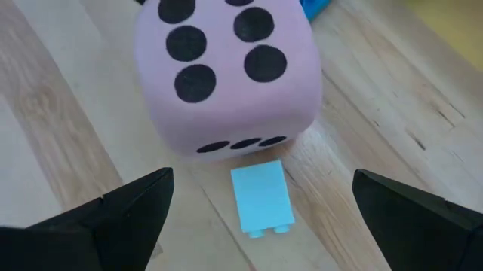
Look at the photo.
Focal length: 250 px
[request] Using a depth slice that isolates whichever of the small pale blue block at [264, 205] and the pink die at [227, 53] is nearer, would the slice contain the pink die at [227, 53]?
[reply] yes
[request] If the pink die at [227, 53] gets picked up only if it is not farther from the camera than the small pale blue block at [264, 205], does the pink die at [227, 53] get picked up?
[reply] yes
